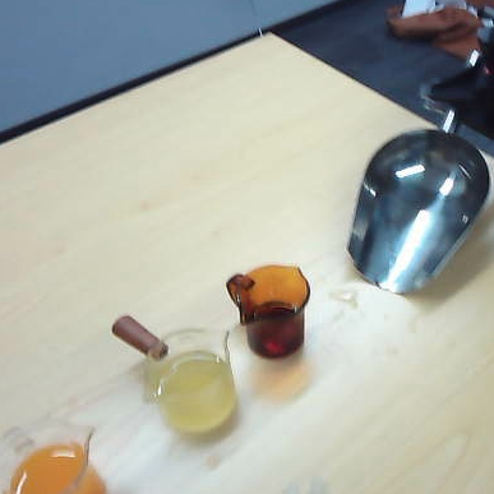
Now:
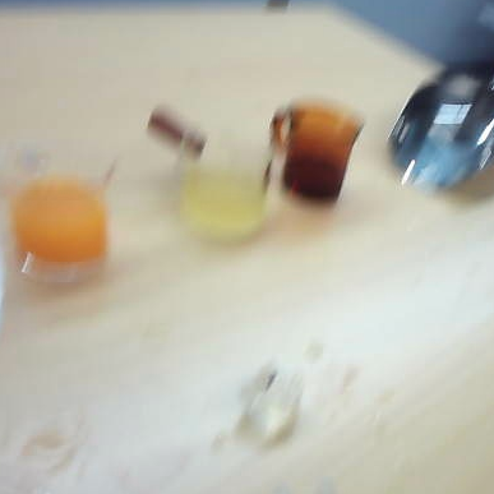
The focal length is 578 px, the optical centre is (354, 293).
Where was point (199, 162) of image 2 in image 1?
[166, 361]
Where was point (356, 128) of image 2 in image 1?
[308, 284]
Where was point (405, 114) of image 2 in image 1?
[359, 205]
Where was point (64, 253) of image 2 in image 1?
out of view
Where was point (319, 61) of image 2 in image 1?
[270, 127]
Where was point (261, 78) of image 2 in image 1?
[215, 177]
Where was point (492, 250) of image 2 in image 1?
[457, 363]
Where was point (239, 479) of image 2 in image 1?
out of view
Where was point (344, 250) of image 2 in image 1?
[317, 409]
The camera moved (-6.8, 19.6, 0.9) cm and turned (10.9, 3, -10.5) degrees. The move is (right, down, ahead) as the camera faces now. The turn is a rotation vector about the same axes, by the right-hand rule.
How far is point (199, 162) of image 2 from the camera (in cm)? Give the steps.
Match in image 1: (166, 361)
Lens distortion: small
Corrected for the turn = (166, 361) rotated by (-10.9, -3, 10.5) degrees = (104, 437)
Disparity in y = 437 − 162 = 275 px
Pixels from centre = 437 − 293 = 144 px
Depth = (focal length × move down − pixels from centre × move ahead) / disparity = (578 × 19.6 − 144 × 0.9) / 275 = (11328.8 − 129.6) / 275 = 11199.2 / 275 = 40.7 cm
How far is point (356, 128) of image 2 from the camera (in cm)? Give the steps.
Match in image 1: (308, 284)
Lens distortion: small
Corrected for the turn = (308, 284) rotated by (-10.9, -3, 10.5) degrees = (269, 383)
Disparity in y = 383 − 128 = 255 px
Pixels from centre = 383 − 293 = 90 px
Depth = (focal length × move down − pixels from centre × move ahead) / disparity = (578 × 19.6 − 90 × 0.9) / 255 = (11328.8 − 81) / 255 = 11247.8 / 255 = 44.1 cm
